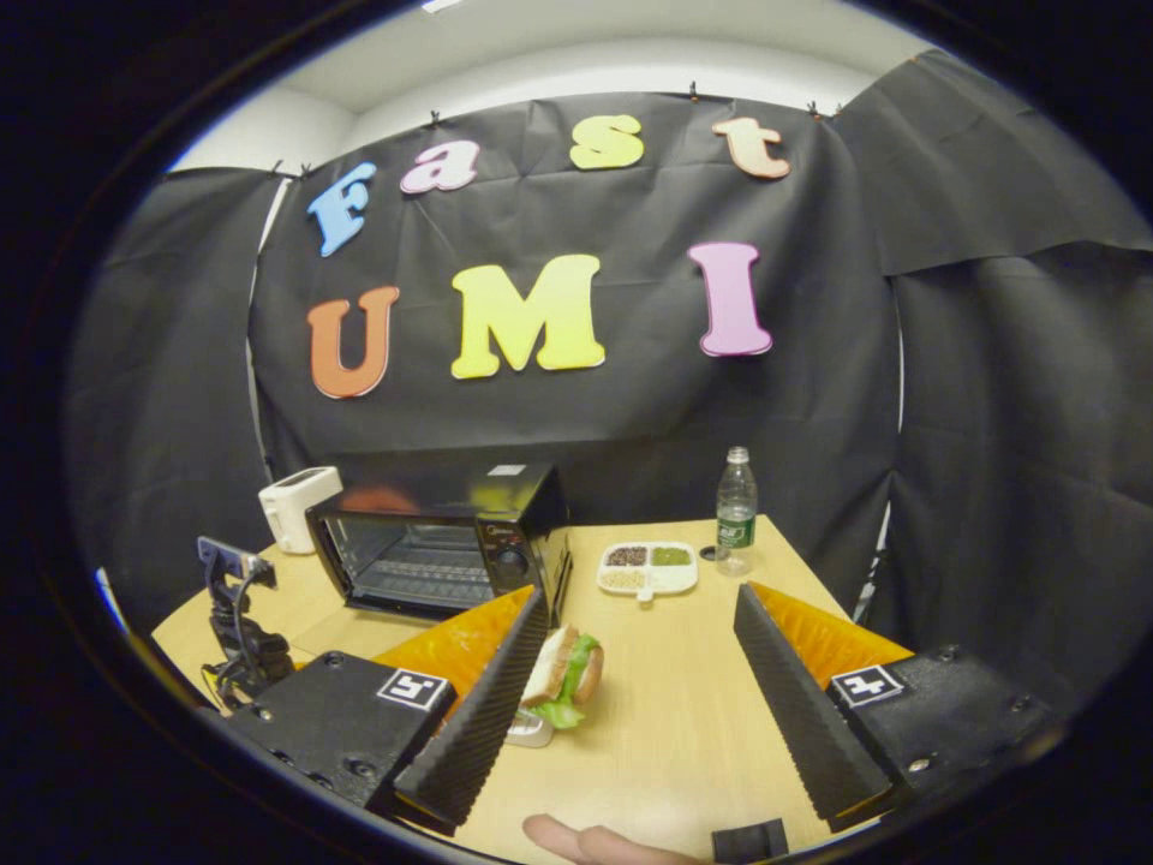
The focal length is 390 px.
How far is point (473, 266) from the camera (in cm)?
77.4
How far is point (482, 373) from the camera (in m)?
0.822
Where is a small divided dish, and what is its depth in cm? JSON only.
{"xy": [650, 566], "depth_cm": 61.5}
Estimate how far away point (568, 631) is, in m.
0.315
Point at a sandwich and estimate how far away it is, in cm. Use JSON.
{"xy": [569, 662], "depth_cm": 26.7}
